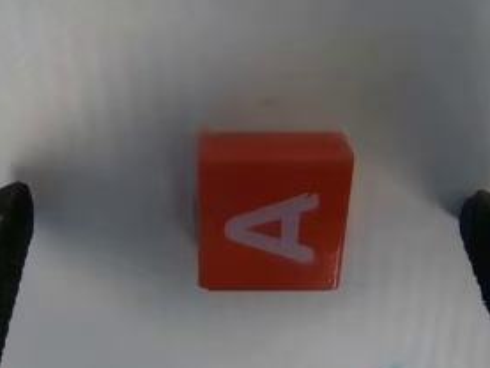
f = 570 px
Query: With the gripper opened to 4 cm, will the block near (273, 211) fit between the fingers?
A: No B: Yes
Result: B
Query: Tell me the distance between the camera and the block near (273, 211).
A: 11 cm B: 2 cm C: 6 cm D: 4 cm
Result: A
